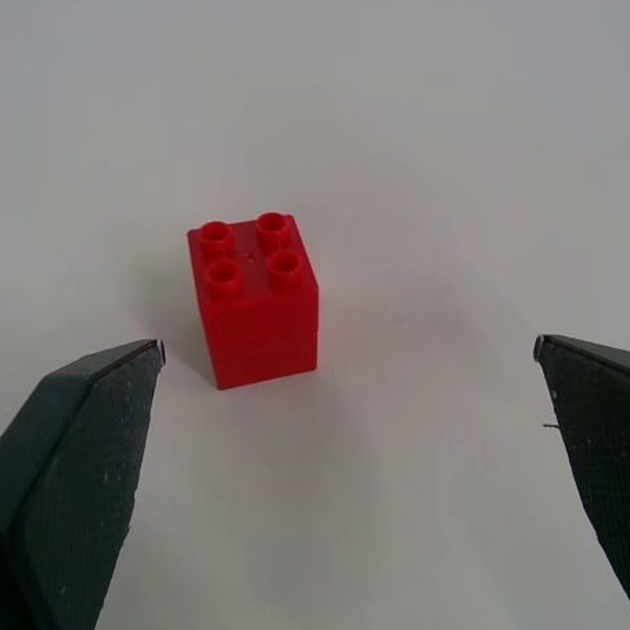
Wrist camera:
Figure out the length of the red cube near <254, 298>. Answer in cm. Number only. 4.6
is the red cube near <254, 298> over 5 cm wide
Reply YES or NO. NO.
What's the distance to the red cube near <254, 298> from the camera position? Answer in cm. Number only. 13.6
